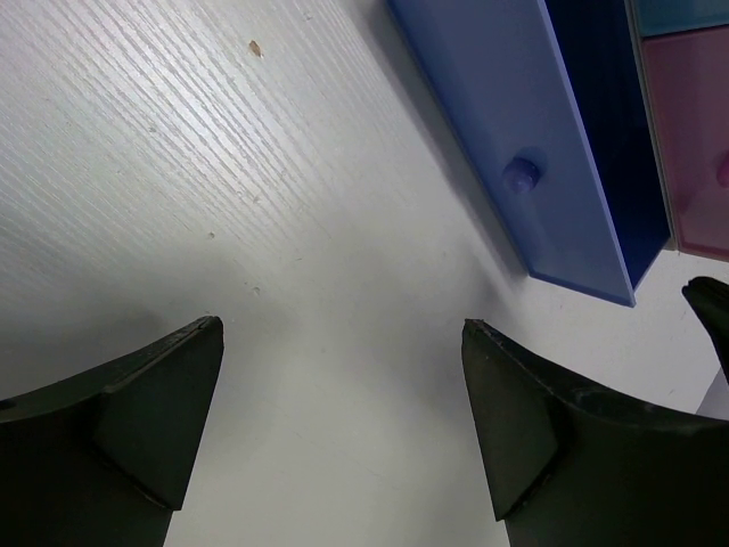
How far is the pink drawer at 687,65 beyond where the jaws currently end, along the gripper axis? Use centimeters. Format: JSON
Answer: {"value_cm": 11.6}
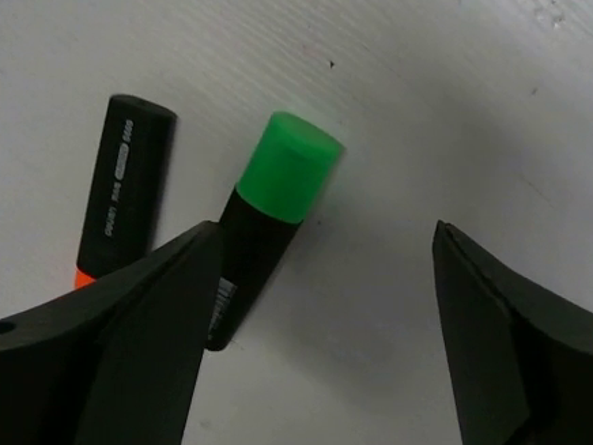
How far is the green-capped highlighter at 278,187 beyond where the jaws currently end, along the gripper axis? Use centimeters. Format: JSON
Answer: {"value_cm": 3.1}
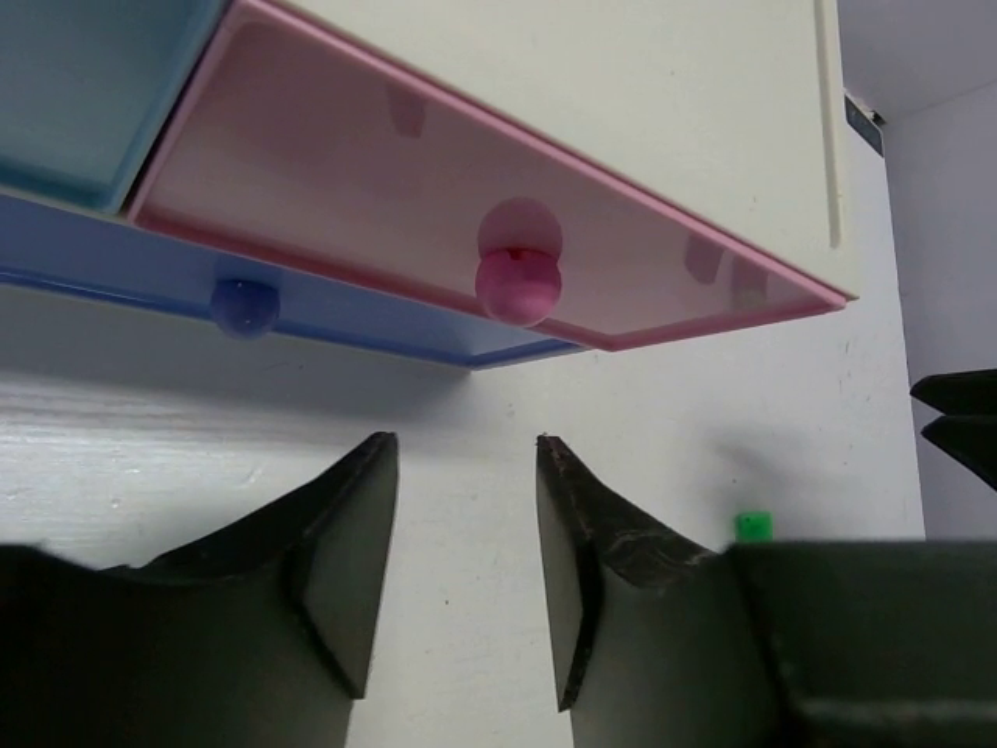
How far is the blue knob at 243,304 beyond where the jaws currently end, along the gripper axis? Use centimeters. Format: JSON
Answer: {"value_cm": 4.4}
